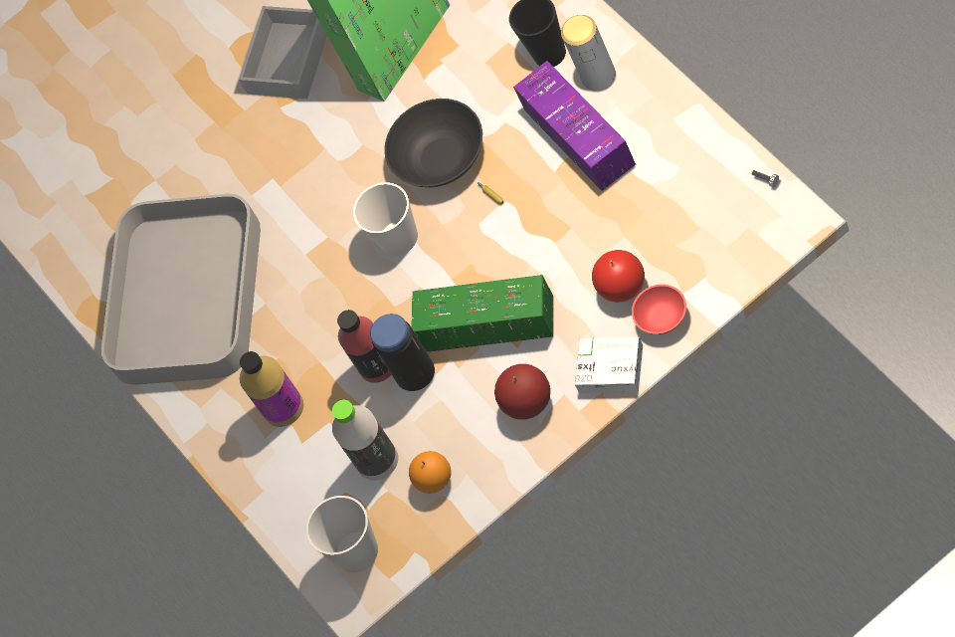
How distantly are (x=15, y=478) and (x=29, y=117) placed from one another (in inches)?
31.33

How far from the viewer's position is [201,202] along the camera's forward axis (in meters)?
4.66

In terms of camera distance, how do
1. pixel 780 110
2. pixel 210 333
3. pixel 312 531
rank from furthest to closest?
pixel 780 110, pixel 210 333, pixel 312 531

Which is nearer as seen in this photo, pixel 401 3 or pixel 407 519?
pixel 407 519

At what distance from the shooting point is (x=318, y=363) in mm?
4514

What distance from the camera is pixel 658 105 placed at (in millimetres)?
4567

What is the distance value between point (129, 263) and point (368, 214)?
0.40 meters

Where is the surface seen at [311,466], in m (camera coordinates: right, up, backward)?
(-0.239, -0.213, -4.436)

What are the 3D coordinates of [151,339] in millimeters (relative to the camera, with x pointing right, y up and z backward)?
(-488, -32, -4610)

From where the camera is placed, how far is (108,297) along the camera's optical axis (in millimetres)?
4612

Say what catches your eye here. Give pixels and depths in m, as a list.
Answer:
- jar (402,352): 4.347 m
- can (588,52): 4.515 m

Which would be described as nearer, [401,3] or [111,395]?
[401,3]

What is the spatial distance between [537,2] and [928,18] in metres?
1.01

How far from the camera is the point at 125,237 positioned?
4691mm

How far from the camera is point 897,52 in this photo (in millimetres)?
5315

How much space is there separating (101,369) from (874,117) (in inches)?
56.07

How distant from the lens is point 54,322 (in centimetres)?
552.5

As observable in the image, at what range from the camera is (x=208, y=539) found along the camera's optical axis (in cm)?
522.8
